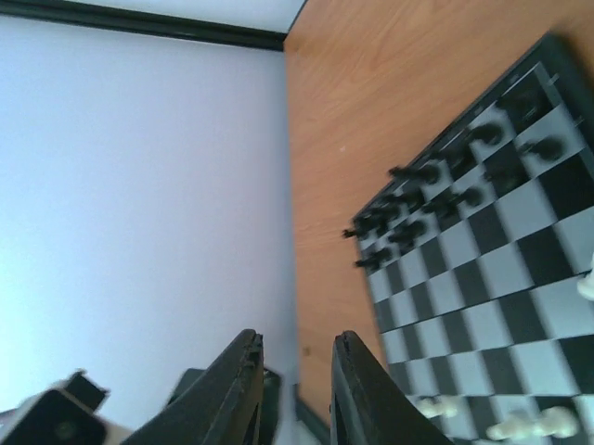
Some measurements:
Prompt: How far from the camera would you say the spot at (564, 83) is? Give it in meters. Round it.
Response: Maybe 0.21 m.

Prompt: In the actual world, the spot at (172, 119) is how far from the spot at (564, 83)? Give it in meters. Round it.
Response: They're about 0.64 m apart.

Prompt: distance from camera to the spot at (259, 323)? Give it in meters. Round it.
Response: The spot at (259, 323) sits about 0.72 m away.

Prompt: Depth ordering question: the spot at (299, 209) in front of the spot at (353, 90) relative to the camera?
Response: No

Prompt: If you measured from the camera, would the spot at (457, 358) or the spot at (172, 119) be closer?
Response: I'd say the spot at (457, 358).

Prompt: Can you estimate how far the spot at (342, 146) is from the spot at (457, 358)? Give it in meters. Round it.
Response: Straight line: 0.31 m.

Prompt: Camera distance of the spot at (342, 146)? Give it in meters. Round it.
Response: About 0.51 m from the camera.

